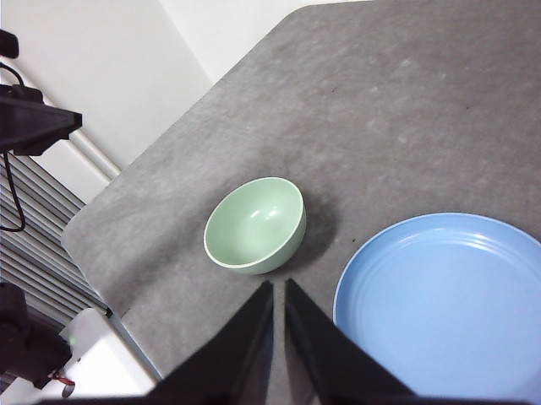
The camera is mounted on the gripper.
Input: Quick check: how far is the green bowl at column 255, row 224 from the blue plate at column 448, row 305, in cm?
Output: ~26.5 cm
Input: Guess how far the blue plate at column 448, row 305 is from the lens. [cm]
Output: Around 35.7 cm.
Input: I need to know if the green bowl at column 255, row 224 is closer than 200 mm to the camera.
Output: No
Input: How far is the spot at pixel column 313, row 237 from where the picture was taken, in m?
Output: Maybe 0.480 m.
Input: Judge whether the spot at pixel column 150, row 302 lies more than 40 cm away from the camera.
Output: Yes
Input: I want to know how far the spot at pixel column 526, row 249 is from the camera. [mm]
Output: About 346 mm.
